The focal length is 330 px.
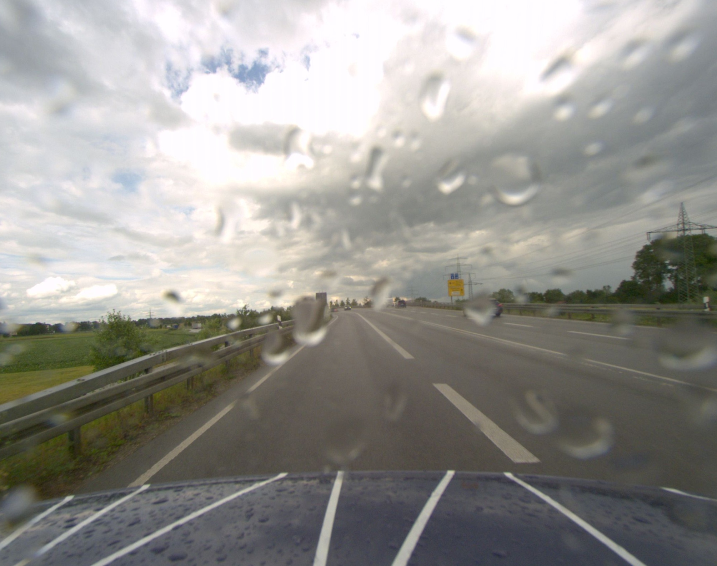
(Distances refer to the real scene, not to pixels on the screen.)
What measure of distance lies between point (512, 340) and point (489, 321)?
34.6 feet

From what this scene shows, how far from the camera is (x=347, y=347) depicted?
1249 centimetres

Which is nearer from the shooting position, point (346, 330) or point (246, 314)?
point (346, 330)

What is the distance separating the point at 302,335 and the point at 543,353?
1272cm

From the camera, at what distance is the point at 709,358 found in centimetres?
816

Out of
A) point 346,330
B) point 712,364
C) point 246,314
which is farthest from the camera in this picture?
point 246,314

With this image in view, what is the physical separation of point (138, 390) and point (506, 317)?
83.1 ft

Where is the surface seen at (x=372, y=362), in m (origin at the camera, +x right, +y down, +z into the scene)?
(0.36, 2.28, 9.18)

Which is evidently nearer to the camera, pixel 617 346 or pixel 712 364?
pixel 712 364

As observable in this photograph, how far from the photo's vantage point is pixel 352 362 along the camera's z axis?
9.22 meters

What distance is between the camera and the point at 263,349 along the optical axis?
11066 mm

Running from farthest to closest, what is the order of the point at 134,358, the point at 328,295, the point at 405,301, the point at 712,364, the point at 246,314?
the point at 405,301, the point at 328,295, the point at 246,314, the point at 134,358, the point at 712,364

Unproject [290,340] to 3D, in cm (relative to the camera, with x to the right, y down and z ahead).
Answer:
(-320, 267, 1473)

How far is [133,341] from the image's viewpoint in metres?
16.3

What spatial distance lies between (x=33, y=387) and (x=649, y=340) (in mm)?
39535

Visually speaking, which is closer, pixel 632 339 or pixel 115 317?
pixel 632 339

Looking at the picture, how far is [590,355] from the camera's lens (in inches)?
352

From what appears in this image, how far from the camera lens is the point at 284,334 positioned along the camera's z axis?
1381 cm

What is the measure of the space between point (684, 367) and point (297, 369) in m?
8.80

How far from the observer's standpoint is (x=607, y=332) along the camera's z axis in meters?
14.1

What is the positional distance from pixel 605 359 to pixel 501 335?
6.54m

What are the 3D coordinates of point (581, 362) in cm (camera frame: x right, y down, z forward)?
(558, 202, 839)

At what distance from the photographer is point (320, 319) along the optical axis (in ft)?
93.6
